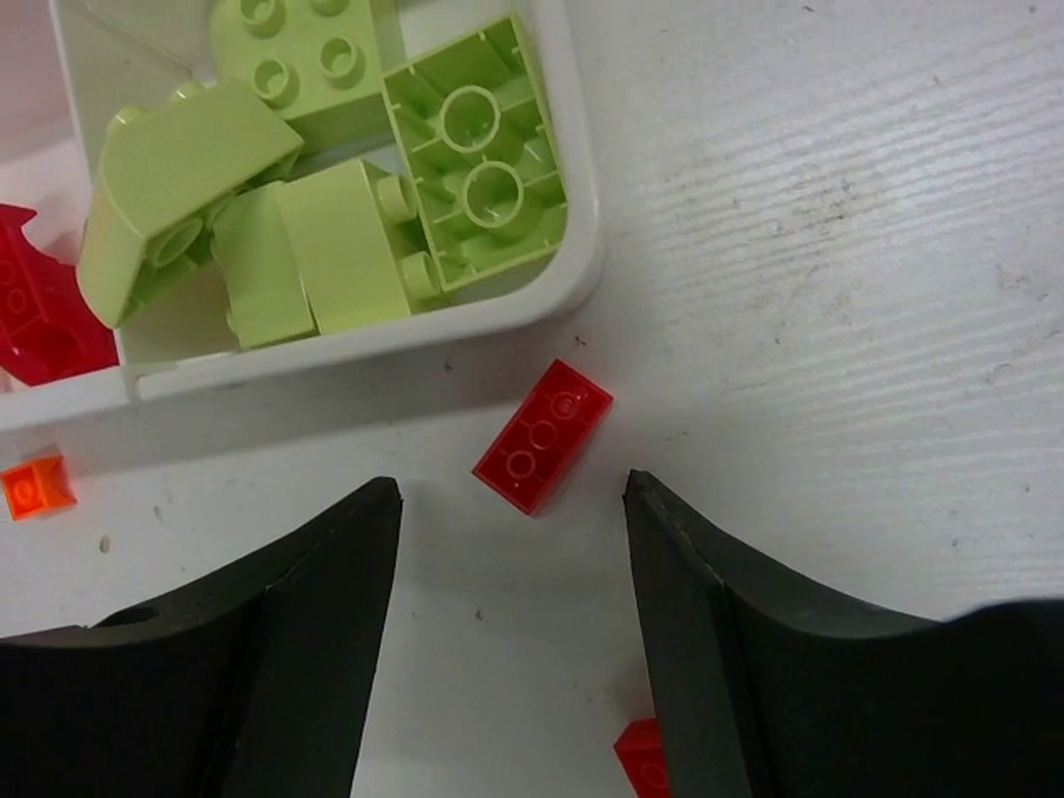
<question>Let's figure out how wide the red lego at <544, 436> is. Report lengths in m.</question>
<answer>0.016 meters.</answer>
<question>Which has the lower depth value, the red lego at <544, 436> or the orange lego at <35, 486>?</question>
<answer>The red lego.</answer>
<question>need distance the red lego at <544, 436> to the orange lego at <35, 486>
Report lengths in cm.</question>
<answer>16.4 centimeters.</answer>
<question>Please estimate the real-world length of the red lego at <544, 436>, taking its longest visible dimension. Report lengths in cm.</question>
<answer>3.1 centimeters.</answer>
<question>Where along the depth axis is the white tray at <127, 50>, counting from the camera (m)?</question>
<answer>0.149 meters.</answer>
